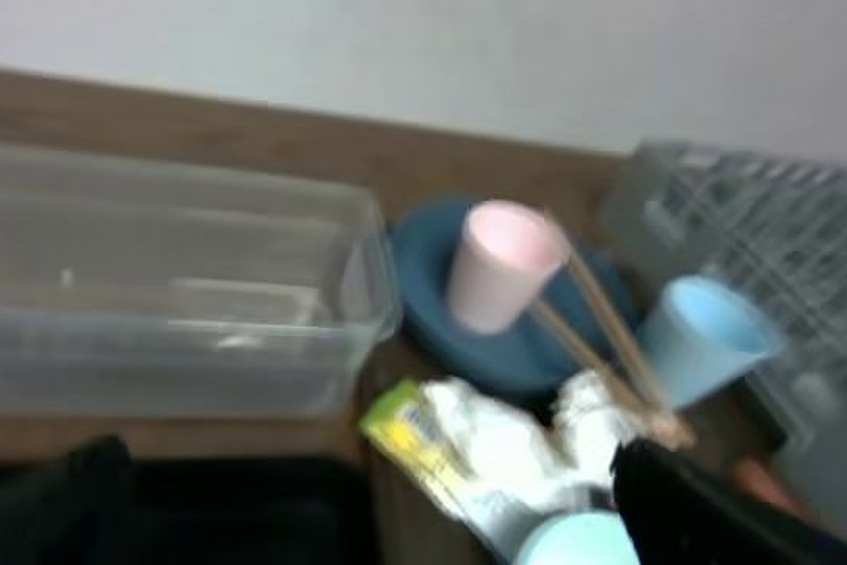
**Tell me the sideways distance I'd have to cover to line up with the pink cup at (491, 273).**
right: 83mm

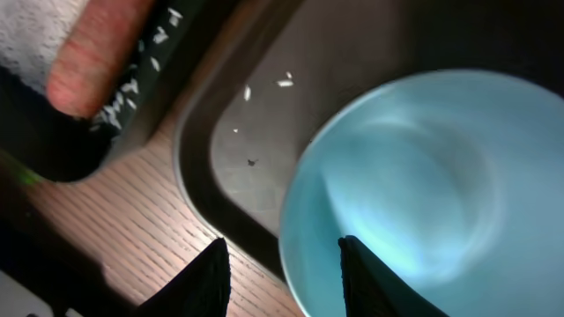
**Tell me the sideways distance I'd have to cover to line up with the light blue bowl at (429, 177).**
right: 72mm

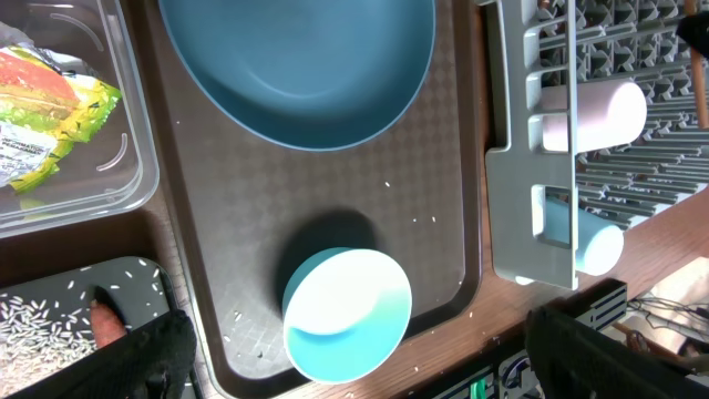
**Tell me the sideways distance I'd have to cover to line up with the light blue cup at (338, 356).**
left: 17mm

